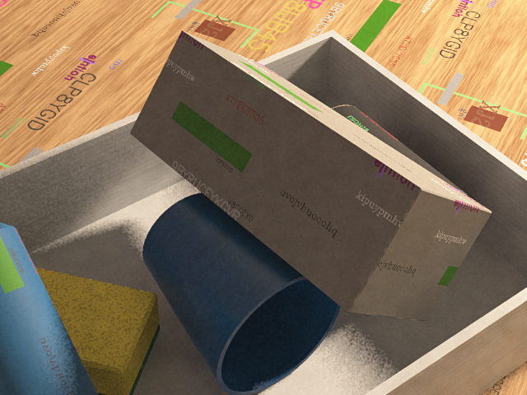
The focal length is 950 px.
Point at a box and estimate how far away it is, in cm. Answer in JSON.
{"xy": [309, 182], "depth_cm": 50.4}
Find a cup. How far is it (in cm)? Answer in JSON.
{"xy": [228, 289], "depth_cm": 51.1}
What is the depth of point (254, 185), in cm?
52.7
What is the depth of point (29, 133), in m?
0.72
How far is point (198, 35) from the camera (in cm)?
82.2
